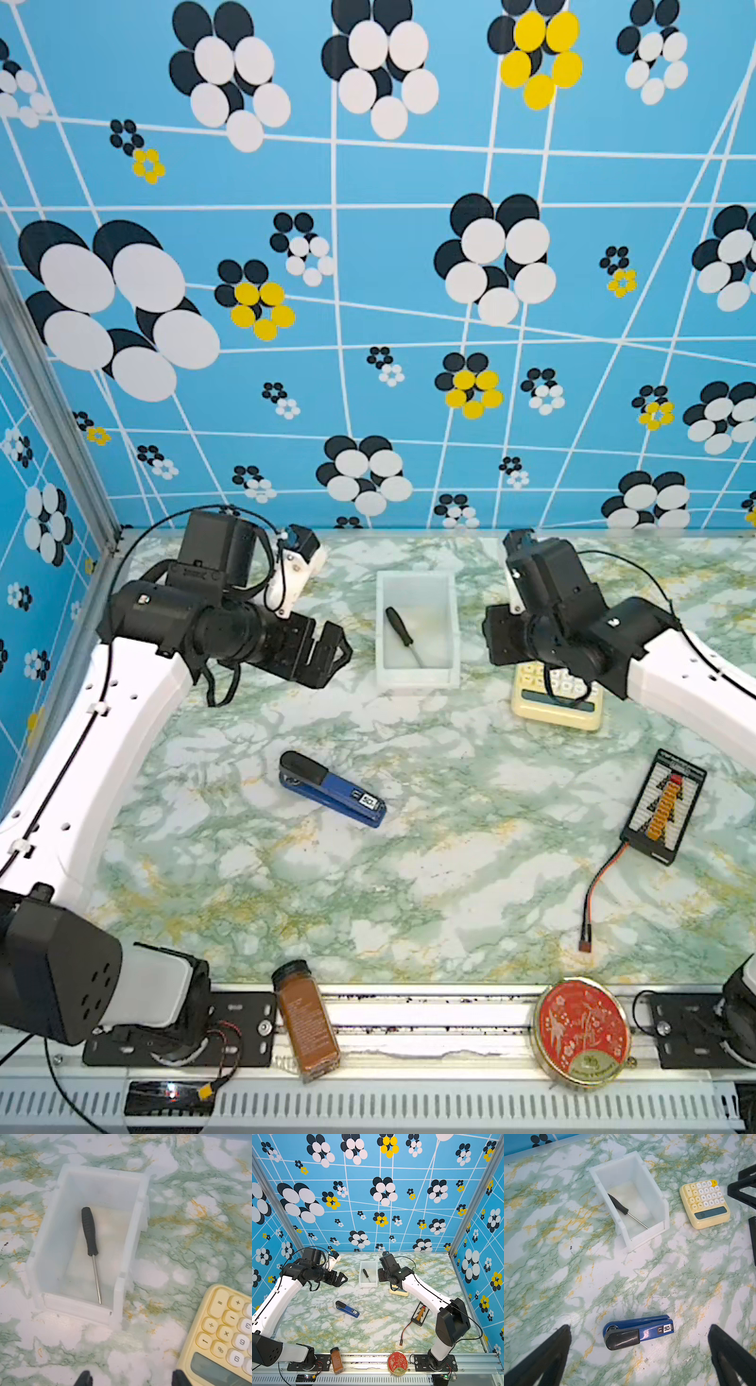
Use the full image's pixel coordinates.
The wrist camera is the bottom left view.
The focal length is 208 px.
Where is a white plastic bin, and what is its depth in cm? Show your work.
Location: (103, 1175)
Endpoints: (67, 1314), (107, 1169)
Apparent span = √((107 - 67)² + (1314 - 1169)²) = 150 px
Real span ≈ 18.2 cm
Distance from the camera = focal length · real span / apparent span = 208 · 18.2 / 150 = 25.2 cm
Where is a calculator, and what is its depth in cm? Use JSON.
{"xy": [248, 1361], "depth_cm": 23.4}
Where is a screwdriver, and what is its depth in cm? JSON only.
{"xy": [90, 1243], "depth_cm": 31.3}
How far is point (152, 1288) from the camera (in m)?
0.297
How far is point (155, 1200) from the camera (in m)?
0.338
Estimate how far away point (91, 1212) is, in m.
0.345
